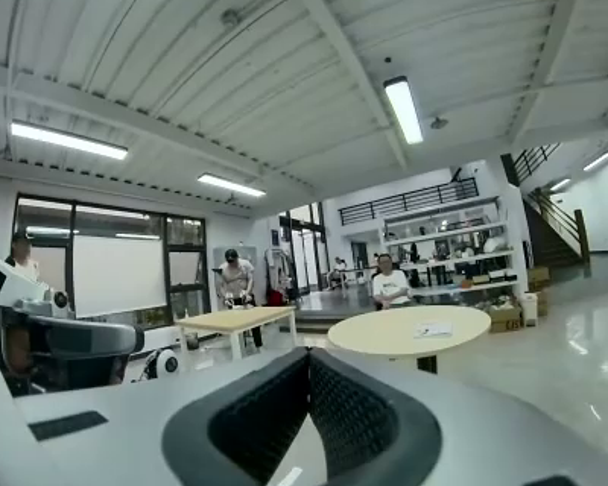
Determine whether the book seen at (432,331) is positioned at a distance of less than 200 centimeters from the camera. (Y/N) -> Y
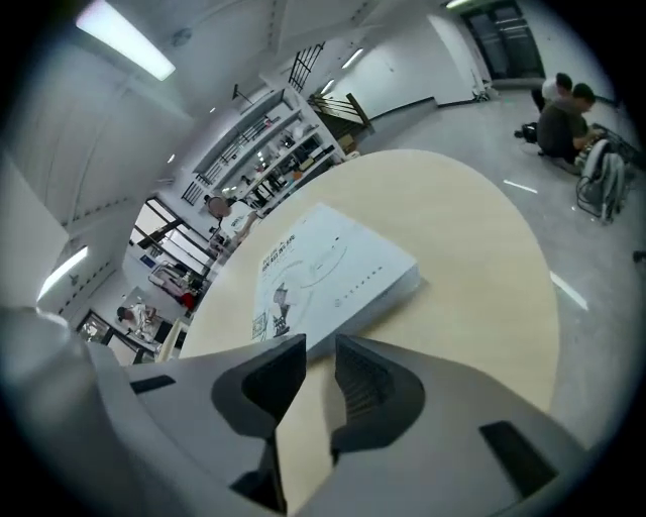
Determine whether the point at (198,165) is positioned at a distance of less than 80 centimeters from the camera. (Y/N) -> N
